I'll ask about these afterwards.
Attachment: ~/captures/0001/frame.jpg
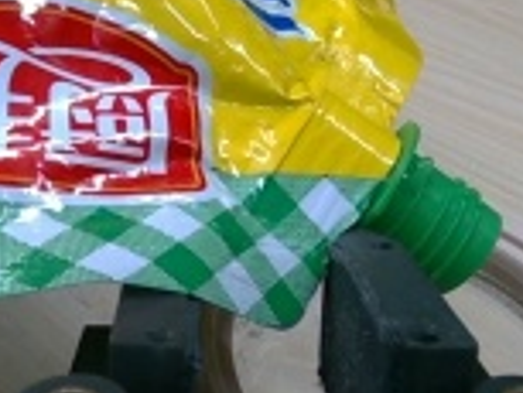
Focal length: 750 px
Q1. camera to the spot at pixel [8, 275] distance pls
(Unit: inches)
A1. 3.0

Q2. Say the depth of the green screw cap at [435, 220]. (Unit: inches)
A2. 4.0

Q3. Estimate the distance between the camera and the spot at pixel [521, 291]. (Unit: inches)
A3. 5.5

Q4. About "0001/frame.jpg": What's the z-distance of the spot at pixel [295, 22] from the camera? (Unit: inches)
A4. 3.9

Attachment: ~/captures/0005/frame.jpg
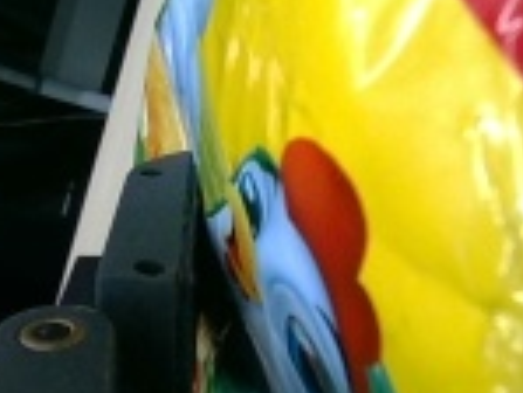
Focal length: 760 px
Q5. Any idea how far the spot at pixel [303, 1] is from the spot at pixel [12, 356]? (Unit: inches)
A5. 1.6

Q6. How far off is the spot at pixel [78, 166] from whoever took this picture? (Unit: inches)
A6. 81.9

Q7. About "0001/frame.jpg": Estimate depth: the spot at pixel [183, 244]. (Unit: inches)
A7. 3.3

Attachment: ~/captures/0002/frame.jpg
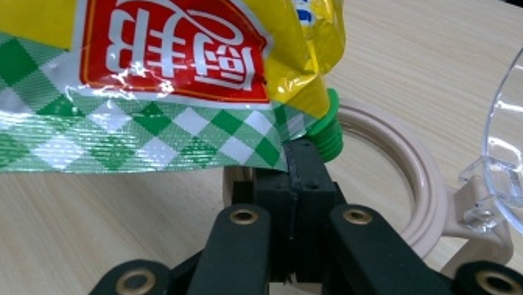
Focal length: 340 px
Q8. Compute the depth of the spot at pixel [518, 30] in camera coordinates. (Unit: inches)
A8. 15.6

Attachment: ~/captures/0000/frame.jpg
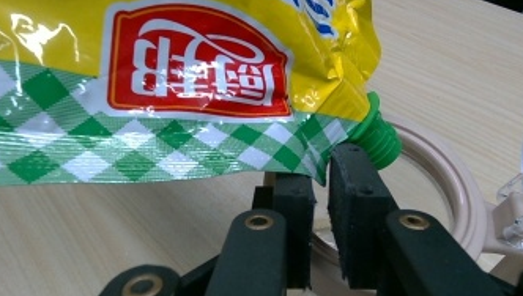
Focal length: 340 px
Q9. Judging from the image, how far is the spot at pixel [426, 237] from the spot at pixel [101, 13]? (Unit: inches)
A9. 3.1

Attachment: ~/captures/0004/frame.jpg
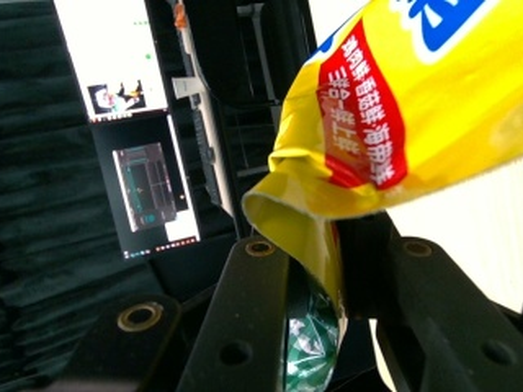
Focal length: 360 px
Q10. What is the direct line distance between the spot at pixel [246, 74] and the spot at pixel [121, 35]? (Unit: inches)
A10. 30.4

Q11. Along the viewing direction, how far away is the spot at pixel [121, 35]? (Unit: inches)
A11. 64.4

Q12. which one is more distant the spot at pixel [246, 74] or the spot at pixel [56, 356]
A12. spot at pixel [56, 356]

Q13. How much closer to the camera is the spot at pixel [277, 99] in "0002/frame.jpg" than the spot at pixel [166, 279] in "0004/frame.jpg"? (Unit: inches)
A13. 72.8

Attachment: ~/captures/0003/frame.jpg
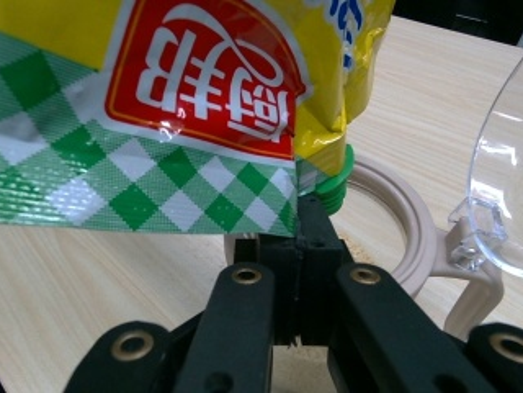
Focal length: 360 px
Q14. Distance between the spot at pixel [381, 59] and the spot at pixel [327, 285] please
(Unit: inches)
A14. 16.3

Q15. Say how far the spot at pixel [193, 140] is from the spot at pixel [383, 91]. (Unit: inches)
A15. 13.6

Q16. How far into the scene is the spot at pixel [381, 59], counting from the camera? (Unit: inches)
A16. 16.9

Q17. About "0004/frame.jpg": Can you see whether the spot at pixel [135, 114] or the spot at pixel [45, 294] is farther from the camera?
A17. spot at pixel [45, 294]

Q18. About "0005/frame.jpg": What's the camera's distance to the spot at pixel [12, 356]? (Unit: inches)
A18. 2.6

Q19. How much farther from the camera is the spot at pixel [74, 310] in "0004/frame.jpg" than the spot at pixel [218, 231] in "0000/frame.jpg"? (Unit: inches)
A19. 77.5

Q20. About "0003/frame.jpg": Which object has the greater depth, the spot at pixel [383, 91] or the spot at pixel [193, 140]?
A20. spot at pixel [383, 91]

